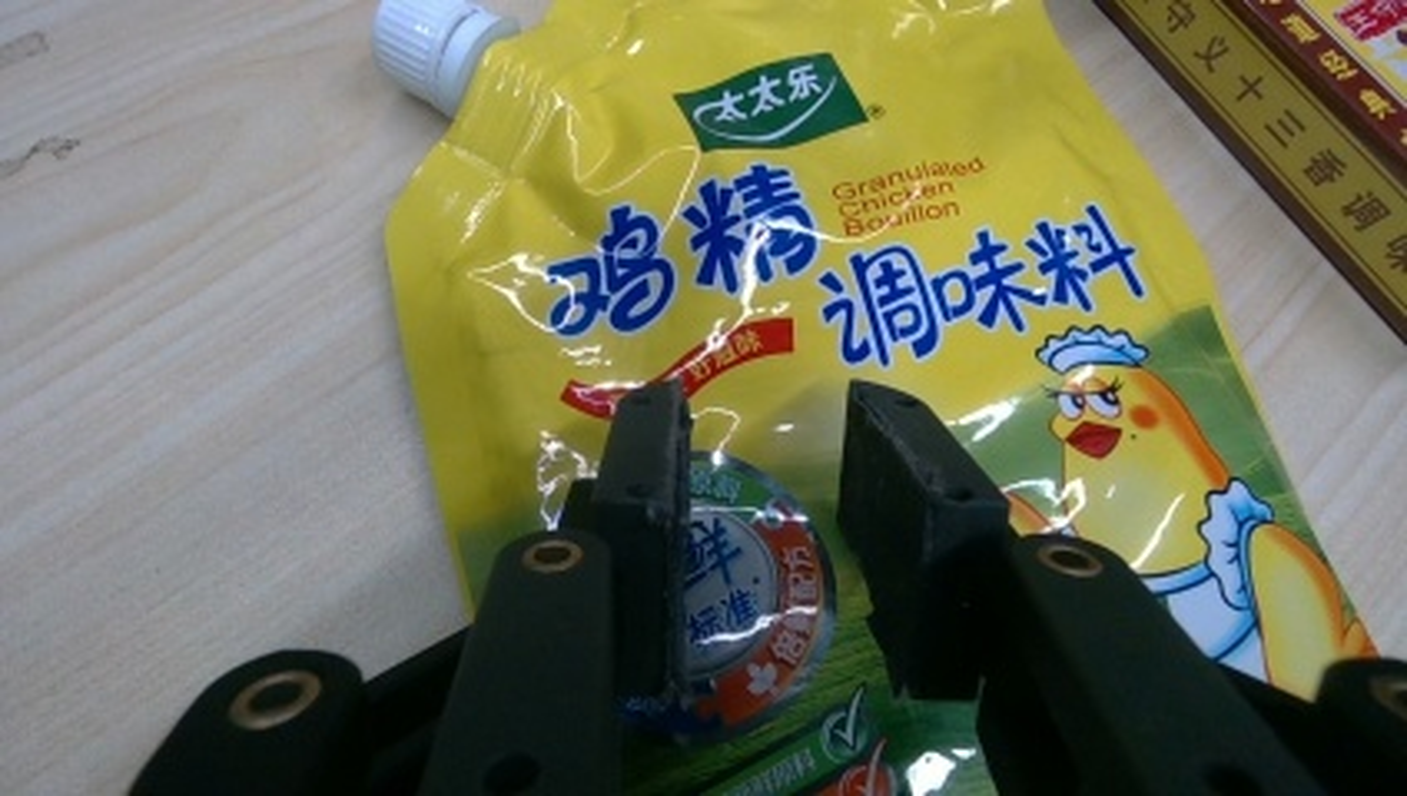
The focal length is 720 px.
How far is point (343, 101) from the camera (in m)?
0.15
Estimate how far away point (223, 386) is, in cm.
12.4
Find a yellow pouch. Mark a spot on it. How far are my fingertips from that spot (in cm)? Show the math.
Where the fingertips would meet: at (765, 446), depth ≈ 11.4 cm
Yellow pouch: at (764, 200), depth ≈ 12.6 cm
Forward = object depth - fingertip depth = 12.6 - 11.4 = 1.2 cm
Right of the fingertips ≈ 0.1 cm
Down from the fingertips ≈ -4.2 cm
Straight-line distance = sqrt(forward^2 + right^2 + down^2) = sqrt(1.2^2 + 0.1^2 + (-4.2)^2) = 4.4 cm
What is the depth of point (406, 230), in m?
0.12
